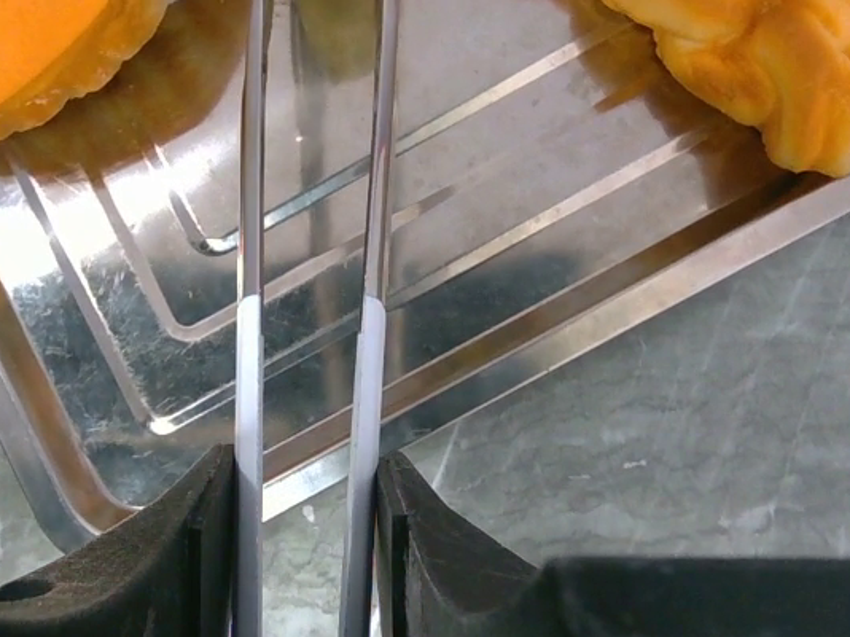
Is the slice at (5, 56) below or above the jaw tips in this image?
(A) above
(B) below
(A)
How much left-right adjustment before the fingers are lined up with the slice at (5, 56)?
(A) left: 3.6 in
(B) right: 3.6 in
(A)
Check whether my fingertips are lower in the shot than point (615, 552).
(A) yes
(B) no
(B)
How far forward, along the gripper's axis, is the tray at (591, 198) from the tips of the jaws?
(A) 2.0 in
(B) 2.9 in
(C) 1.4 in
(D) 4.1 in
(D)
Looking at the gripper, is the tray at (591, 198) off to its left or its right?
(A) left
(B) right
(B)
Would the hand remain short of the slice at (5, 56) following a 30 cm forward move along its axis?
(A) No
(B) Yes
(A)
